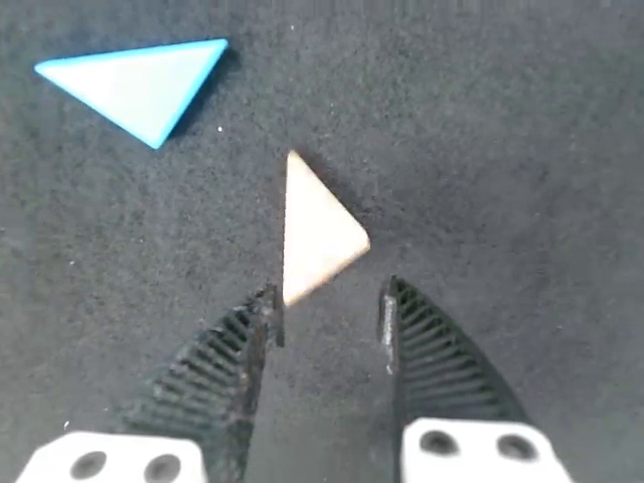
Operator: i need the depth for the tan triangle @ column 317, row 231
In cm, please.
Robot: 14.1 cm
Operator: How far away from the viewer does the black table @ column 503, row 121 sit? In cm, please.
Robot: 13.8 cm
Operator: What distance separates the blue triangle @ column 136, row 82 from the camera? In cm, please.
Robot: 12.1 cm
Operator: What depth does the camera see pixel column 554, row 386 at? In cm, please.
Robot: 17.6 cm
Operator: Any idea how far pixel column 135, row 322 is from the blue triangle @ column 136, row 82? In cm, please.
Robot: 8.1 cm
